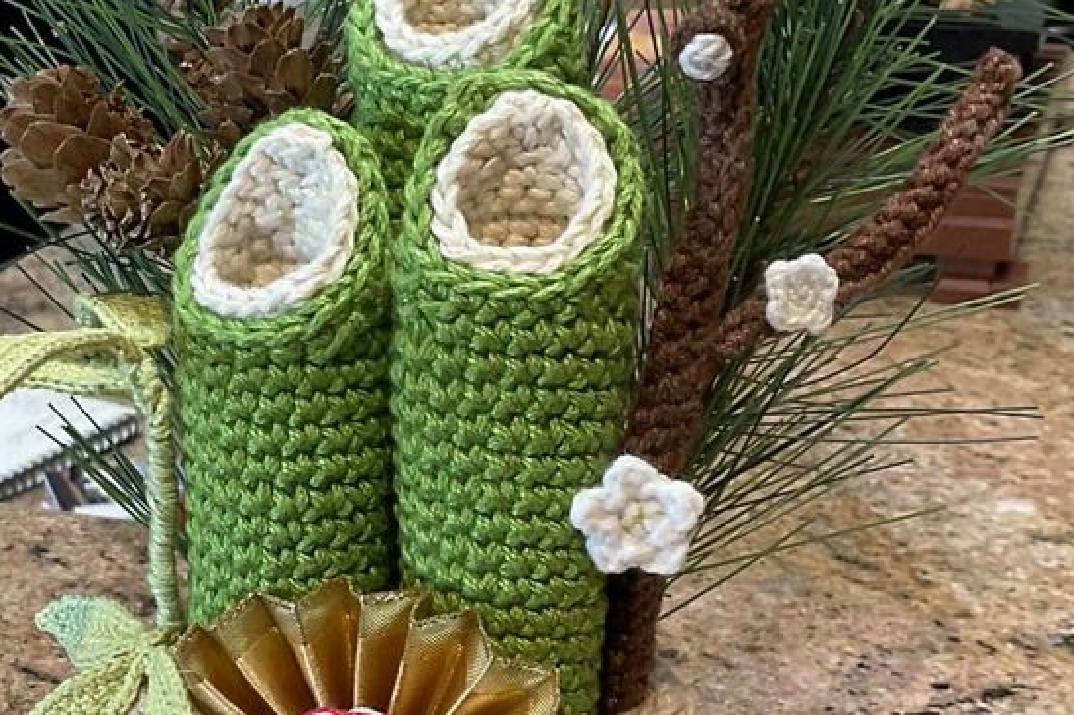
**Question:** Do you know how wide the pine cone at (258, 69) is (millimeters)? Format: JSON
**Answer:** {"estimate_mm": 26}

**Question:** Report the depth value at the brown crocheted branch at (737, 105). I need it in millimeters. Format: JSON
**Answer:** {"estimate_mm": 507}

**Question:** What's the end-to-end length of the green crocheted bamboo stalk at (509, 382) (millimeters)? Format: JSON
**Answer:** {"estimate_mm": 106}

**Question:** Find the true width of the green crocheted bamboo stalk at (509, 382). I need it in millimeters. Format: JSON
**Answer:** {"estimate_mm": 40}

